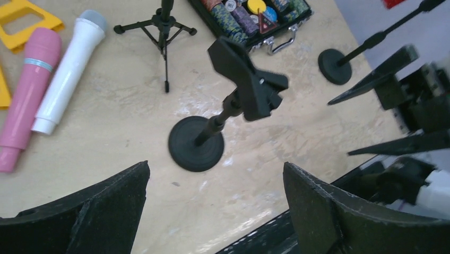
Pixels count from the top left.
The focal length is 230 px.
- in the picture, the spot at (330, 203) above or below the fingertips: below
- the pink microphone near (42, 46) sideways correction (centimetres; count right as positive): -29.1
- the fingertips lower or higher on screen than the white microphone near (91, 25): lower
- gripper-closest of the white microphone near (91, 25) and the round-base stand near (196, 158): round-base stand
